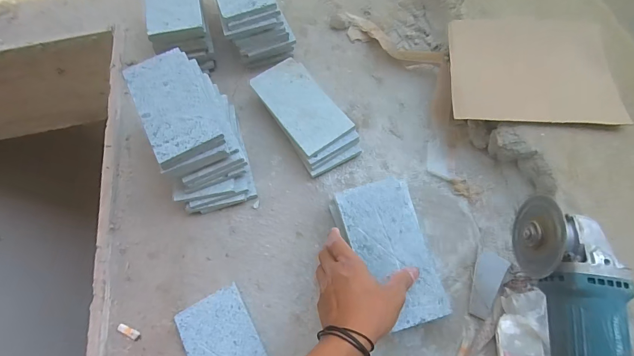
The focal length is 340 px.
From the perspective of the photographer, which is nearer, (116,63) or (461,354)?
(461,354)

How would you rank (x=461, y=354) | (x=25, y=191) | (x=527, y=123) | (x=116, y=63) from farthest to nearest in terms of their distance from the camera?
1. (x=25, y=191)
2. (x=116, y=63)
3. (x=527, y=123)
4. (x=461, y=354)

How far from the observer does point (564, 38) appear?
1.834 feet

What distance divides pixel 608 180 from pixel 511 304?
0.22 m

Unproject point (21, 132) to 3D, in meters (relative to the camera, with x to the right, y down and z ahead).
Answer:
(-0.887, -0.138, 1.024)

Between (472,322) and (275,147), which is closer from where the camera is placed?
(472,322)

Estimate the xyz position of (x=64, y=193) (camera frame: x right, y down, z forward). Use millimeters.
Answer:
(-1182, 73, 1596)

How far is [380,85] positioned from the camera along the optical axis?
67.1 centimetres

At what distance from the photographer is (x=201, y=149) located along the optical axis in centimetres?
50.1

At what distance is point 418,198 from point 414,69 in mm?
273

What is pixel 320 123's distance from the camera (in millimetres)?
588

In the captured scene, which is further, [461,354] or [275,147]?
[275,147]

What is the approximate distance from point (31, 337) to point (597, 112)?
219.0 centimetres

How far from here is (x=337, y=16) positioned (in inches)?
28.65

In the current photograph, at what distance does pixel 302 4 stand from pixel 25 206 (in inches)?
59.03

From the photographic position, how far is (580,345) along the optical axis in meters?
0.31

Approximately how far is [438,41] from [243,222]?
0.52 meters

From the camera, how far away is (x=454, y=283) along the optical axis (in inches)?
20.12

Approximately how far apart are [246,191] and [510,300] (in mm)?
431

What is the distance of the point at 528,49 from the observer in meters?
0.56

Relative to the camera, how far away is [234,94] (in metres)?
0.69

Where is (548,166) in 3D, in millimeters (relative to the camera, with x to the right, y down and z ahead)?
(336, -17, 495)

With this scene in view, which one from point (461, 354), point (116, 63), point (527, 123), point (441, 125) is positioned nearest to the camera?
point (461, 354)
